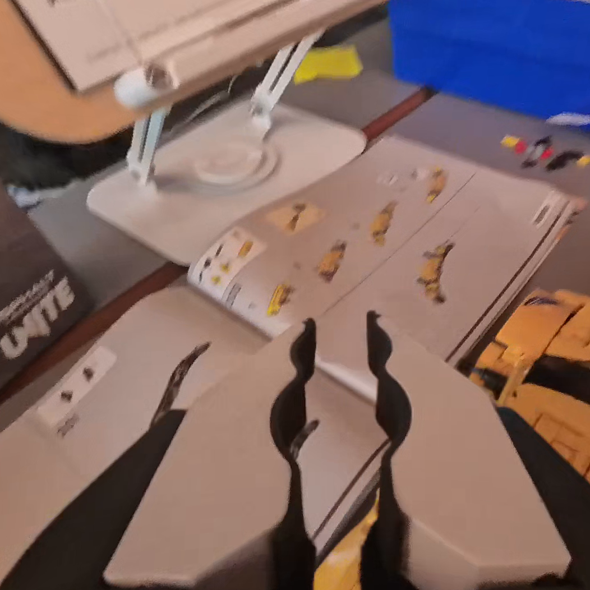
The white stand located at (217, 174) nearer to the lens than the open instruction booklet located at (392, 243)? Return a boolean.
false
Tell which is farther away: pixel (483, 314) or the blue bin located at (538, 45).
the blue bin located at (538, 45)
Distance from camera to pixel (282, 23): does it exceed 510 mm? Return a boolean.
false
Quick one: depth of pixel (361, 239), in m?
about 0.351 m
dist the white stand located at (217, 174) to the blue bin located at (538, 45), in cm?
about 30.3 cm
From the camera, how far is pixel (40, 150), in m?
about 1.324 m
